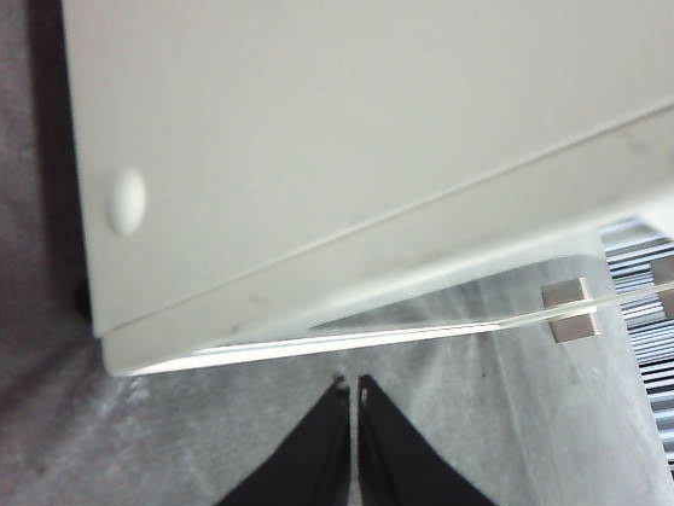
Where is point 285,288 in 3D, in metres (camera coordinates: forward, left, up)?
(0.122, 0.011, -0.008)

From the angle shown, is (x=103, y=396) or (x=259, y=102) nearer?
(x=259, y=102)

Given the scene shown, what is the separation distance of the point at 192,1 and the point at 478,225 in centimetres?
10.2

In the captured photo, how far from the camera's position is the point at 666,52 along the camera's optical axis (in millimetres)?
79

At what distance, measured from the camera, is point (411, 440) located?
8.8 cm

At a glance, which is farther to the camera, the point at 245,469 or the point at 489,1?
the point at 245,469

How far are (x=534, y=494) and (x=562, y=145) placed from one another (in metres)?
0.430

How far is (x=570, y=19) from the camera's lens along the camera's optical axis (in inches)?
3.44

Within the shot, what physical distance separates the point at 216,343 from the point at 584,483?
0.526 metres

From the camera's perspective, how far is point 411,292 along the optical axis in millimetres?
112

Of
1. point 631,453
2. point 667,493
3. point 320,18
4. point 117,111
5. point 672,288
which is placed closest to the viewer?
point 320,18

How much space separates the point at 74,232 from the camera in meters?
0.204

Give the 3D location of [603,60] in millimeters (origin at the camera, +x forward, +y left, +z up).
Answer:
(84, -41, 30)

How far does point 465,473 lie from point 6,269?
302 mm

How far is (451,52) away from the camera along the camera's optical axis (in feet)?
0.328

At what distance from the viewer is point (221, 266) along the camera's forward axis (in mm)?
133

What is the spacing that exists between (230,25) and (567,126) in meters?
0.088

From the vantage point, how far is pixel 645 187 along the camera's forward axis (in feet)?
0.267

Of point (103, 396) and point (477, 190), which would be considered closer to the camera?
point (477, 190)

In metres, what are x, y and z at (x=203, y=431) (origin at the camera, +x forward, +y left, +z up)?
(0.220, 0.053, -0.071)

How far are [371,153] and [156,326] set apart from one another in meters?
0.079

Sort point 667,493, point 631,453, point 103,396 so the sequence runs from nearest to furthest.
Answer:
point 103,396
point 631,453
point 667,493

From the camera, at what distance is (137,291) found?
154 millimetres
